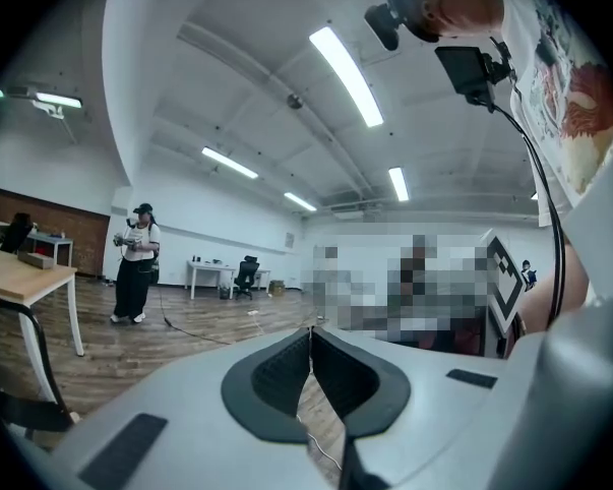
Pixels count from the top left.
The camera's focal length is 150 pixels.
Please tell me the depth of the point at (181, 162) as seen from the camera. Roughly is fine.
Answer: Around 310cm.
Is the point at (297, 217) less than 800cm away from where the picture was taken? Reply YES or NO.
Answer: YES.
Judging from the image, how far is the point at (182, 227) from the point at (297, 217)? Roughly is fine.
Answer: ~416cm
